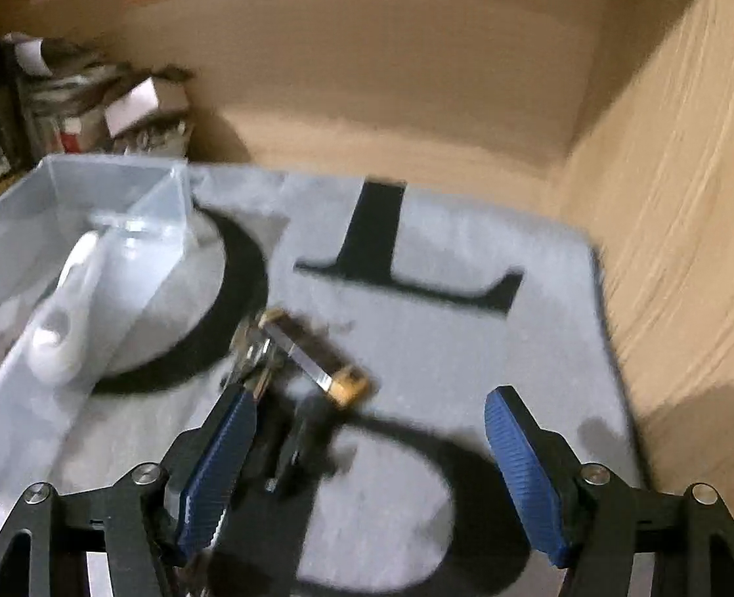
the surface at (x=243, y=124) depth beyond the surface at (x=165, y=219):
0.156 metres
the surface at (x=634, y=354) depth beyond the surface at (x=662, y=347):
0.031 metres
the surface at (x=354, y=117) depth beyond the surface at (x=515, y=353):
0.146 metres
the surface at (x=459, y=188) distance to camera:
0.443 metres
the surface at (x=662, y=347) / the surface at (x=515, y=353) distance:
0.102 metres
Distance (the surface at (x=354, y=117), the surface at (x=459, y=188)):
0.141 metres
